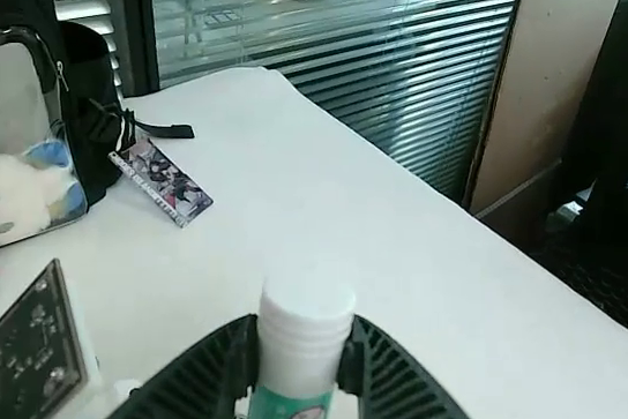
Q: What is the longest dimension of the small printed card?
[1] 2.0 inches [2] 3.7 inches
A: [2] 3.7 inches
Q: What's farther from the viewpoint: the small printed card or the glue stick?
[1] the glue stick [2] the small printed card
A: [2] the small printed card
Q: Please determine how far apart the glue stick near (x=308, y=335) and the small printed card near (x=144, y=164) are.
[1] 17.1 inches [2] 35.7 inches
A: [1] 17.1 inches
